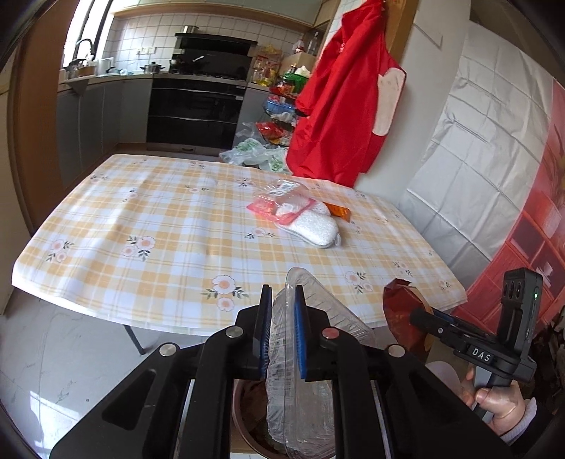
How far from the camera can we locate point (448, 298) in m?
0.485

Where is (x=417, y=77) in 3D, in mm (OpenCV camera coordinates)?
(551, -634, 573)

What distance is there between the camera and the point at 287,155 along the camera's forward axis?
43.32 inches

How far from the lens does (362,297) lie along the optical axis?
1.340 ft

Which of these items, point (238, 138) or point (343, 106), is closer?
point (343, 106)

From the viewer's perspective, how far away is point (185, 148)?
6.260 feet

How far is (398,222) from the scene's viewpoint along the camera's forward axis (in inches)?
30.59

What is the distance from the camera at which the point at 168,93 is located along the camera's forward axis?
1495 millimetres

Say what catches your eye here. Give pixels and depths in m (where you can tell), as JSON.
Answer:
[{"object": "clear bag", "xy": [285, 191]}, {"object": "clear plastic tray", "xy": [285, 379]}, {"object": "brown bin", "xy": [247, 417]}, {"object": "yellow checked cloth", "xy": [159, 226], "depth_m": 0.397}, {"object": "red apron", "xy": [346, 106], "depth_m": 0.643}, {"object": "orange packet", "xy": [338, 211], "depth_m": 0.655}]

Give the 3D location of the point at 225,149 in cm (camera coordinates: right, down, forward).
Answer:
(-55.9, -86.1, 202.3)

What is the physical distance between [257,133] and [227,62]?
118.7 centimetres

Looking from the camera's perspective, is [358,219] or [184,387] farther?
[358,219]

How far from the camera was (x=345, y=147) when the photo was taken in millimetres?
740

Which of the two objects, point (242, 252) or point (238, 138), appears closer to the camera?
point (242, 252)

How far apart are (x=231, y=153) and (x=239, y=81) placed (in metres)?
0.850

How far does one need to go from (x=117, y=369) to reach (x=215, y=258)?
24.27 inches

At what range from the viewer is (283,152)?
137.2cm

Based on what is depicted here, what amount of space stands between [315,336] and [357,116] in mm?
791
